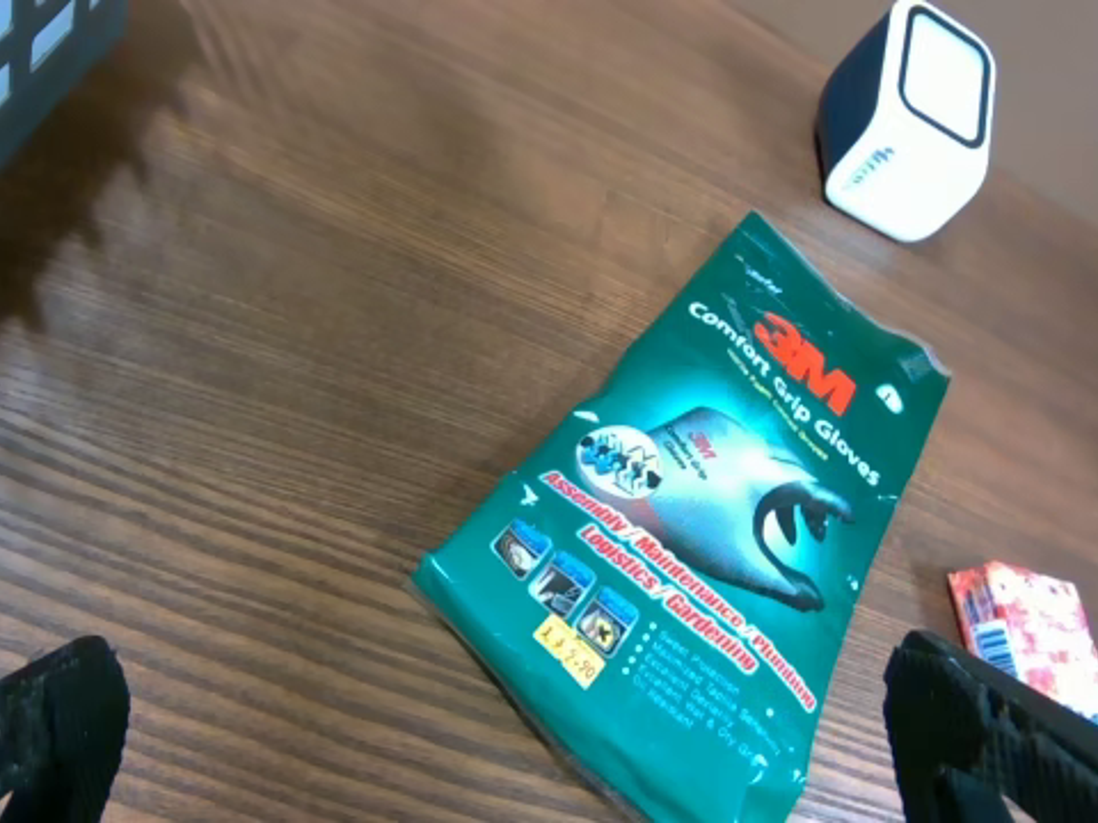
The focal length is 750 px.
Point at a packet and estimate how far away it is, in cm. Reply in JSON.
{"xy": [641, 584], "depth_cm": 23.4}
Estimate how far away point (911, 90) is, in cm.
44.4
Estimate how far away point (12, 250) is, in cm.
23.3
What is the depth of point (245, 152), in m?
0.29
